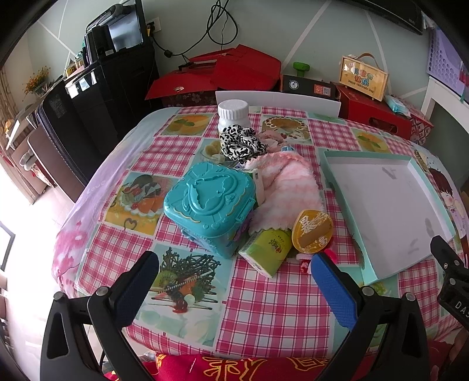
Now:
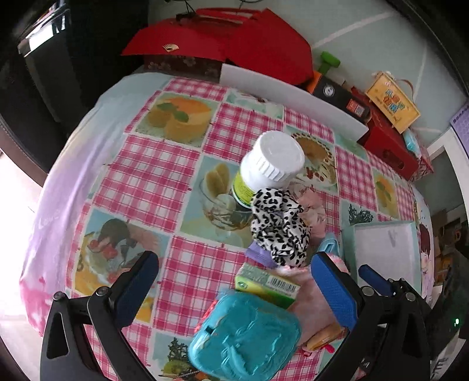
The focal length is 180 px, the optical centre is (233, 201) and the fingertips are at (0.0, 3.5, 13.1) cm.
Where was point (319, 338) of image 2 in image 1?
[297, 220]
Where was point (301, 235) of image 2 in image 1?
[252, 139]
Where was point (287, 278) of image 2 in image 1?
[251, 172]
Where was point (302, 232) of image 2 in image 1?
[253, 138]
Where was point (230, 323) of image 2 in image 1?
[193, 172]
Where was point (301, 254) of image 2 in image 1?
[256, 152]
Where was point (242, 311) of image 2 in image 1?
[202, 166]
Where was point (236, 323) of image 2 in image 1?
[197, 172]
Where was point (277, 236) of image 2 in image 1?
[236, 144]
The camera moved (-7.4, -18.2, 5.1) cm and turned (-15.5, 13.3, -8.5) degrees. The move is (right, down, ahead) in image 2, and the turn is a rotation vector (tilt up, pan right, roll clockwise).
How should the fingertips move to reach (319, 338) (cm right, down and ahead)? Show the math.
Match in image 1: (297, 220)
Lens distortion: too large to triangulate
Depth ≈ 14.3 cm
Right of the camera ≈ 9.8 cm
Down from the camera ≈ 15.7 cm
From the fingertips = (right, down, depth) - fingertips = (9.8, 15.7, 14.3) - (0.0, 3.5, 13.1) = (9.8, 12.2, 1.2) cm
Between the fingers? no
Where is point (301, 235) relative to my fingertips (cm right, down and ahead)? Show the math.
Match in image 1: (252, 139)
Lens distortion: small
With the camera's turn undone = (252, 139) rotated by (15.5, -13.3, 8.5) degrees = (224, 79)
Disparity in y = 79 - 235 = -156 px
Pixels from centre = 79 - 201 = -122 px
Depth = (focal length × move down - pixels from centre × move ahead) / disparity = (180 × (-18.2) - (-122) × 5.1) / (-156) = (-3276 - (-622.2)) / (-156) = -2653.8 / (-156) = 17.0 cm
Right of the camera ≈ 6.9 cm
Down from the camera ≈ 3.4 cm
From the fingertips = (right, down, depth) - fingertips = (6.9, 3.4, 17.0) - (0.0, 3.5, 13.1) = (6.9, -0.1, 3.9) cm
Between the fingers? no
